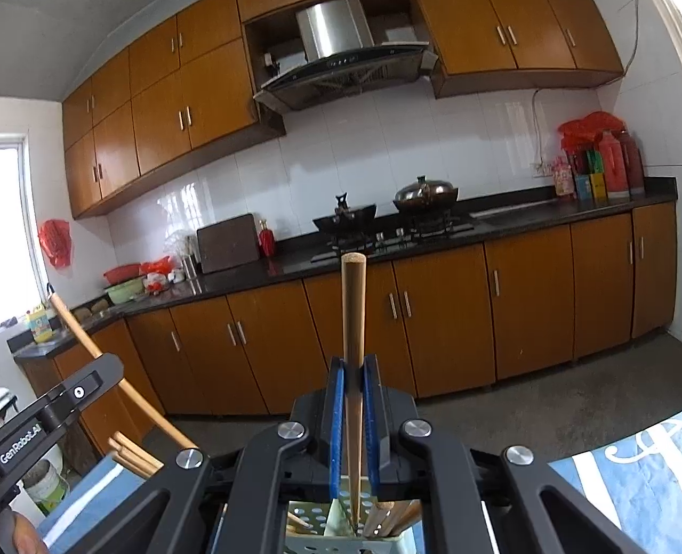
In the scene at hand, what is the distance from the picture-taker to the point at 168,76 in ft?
4.602

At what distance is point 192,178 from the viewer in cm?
191.9

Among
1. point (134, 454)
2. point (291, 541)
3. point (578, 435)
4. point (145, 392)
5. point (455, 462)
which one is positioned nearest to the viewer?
point (455, 462)

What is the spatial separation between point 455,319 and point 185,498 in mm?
1333

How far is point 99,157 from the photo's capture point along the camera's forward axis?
1592 millimetres

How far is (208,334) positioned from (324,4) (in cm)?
175.6

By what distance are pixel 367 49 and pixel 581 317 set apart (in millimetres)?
1501

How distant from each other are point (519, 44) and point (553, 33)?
0.250 m

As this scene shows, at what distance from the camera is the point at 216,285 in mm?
1511

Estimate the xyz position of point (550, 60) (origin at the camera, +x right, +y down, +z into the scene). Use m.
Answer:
(0.997, -1.062, 1.094)

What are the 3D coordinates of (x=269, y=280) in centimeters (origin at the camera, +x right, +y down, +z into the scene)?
(-30.0, 1.6, 136.8)

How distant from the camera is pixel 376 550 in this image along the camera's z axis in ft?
0.586

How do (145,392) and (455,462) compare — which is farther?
(145,392)

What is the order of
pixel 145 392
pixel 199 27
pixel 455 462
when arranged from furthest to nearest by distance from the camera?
pixel 145 392 > pixel 199 27 > pixel 455 462

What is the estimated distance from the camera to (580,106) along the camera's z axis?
54.91 inches

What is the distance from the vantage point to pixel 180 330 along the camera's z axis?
1.513 metres

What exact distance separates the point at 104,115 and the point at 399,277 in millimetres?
2045

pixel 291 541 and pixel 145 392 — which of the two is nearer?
pixel 291 541

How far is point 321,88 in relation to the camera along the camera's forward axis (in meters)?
1.447

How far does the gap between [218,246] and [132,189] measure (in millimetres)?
709

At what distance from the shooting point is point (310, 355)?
1.423 m

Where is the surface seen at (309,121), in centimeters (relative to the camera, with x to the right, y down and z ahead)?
(-18.4, -88.2, 171.8)
